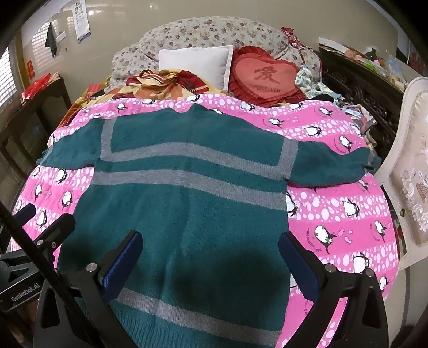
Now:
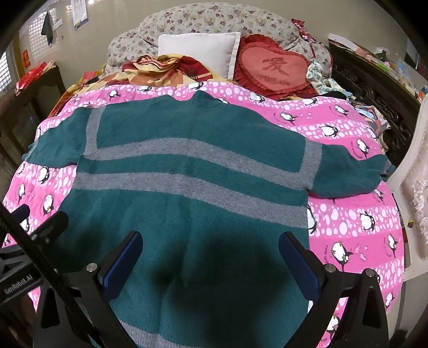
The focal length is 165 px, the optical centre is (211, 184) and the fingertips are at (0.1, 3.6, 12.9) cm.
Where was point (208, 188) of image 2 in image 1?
[202, 179]
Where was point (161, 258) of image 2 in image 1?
[165, 234]
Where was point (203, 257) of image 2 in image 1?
[199, 231]
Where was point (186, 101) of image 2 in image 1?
[185, 113]
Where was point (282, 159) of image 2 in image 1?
[263, 156]
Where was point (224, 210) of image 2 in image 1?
[214, 195]
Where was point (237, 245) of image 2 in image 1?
[226, 222]
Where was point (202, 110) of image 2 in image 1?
[198, 119]
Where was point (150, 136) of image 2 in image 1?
[156, 141]
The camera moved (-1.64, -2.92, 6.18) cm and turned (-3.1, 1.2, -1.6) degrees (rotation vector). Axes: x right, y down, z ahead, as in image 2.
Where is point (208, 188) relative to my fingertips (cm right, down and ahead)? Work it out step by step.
Same point in image 1: (202, 179)
Lens distortion: small
Without the rotation = (202, 179) rotated by (3.1, -1.2, 1.6) degrees = (199, 170)
Disparity in y = 170 - 188 = -18 px
Pixels from centre = 170 - 184 = -14 px
Depth = (focal length × move down - pixels from centre × move ahead) / disparity = (165 × (-2.92) - (-14) × 6.18) / (-18) = (-481.8 - (-86.52)) / (-18) = -395.28 / (-18) = 22.0 cm
Right of the camera = (x - centre x) × depth / focal length = (208 - 211) × 22.0 / 165 = -0.4 cm
Down from the camera = (y - centre y) × depth / focal length = (188 - 184) × 22.0 / 165 = 0.5 cm
From the fingertips = (right, down, depth) - fingertips = (-0.4, 0.5, 22.0) - (0.1, 3.6, 12.9) = (-0.5, -3.1, 9.1) cm
Would closing now pinch that exact spot? no
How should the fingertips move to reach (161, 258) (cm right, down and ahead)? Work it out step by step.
Same point in image 1: (165, 234)
Lens distortion: too large to triangulate
Depth by eye ≈ 17.8 cm
Right of the camera ≈ -6.0 cm
Down from the camera ≈ 8.9 cm
From the fingertips = (right, down, depth) - fingertips = (-6.0, 8.9, 17.8) - (0.1, 3.6, 12.9) = (-6.1, 5.3, 4.9) cm
Would closing now pinch that exact spot? no
